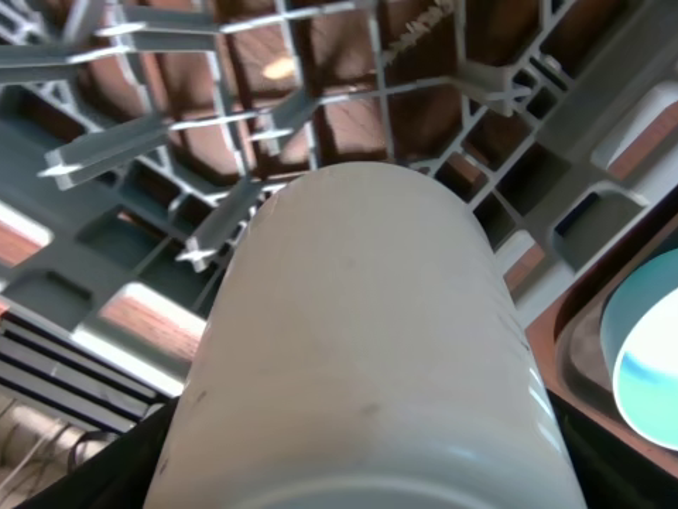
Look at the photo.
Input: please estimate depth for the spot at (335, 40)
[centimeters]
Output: Depth: 21.8 centimeters.
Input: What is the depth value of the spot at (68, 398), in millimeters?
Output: 298 millimeters, roughly.
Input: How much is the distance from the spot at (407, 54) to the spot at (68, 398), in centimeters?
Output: ~29.1 centimeters
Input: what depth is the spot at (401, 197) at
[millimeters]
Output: 105 millimeters from the camera.
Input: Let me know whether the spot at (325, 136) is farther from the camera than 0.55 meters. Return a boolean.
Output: false
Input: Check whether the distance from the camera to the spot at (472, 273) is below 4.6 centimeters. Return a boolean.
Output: false
